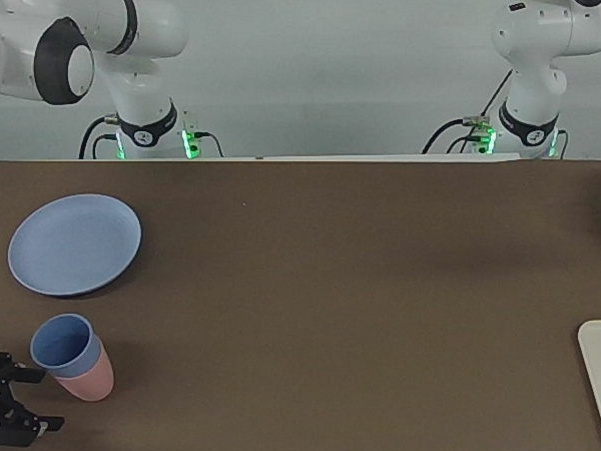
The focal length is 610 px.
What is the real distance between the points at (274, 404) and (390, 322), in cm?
23.6
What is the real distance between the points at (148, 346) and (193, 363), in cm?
8.3
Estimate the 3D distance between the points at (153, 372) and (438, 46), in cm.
126.3
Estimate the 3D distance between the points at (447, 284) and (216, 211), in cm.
45.3
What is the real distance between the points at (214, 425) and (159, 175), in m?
0.545
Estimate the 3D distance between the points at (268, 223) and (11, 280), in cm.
45.1
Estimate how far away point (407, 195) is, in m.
1.202
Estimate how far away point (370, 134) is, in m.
2.010
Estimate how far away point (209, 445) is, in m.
0.902
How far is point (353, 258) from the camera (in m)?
1.107
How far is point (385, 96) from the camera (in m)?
1.883
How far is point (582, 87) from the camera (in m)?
1.891
